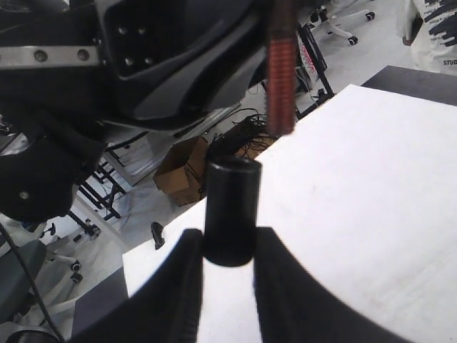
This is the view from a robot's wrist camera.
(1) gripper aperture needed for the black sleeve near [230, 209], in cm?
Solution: 1.6 cm
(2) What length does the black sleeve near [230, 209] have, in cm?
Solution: 3.3 cm
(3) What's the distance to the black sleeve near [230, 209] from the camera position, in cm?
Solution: 10.2 cm
